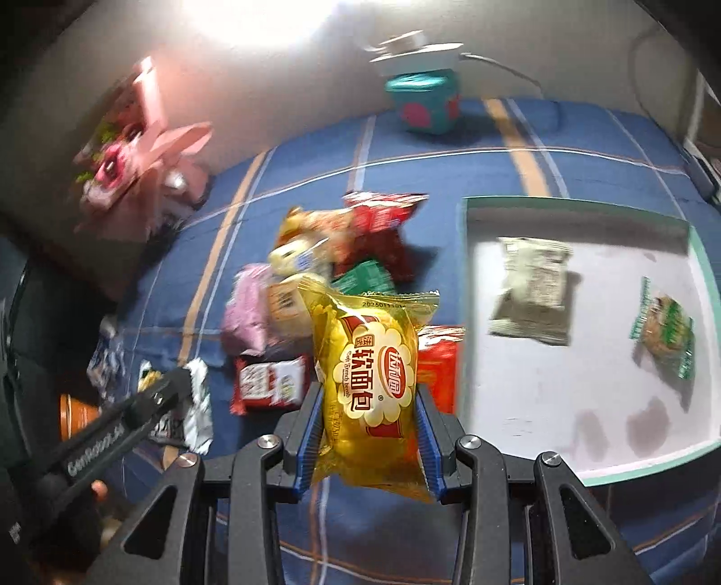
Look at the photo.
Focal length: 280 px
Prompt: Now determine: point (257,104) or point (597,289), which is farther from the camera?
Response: point (257,104)

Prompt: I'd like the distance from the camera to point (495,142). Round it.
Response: approximately 28 centimeters

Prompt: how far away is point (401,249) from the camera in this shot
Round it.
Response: approximately 24 centimeters

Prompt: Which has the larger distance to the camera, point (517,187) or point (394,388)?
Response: point (517,187)

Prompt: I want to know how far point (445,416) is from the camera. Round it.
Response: approximately 9 centimeters

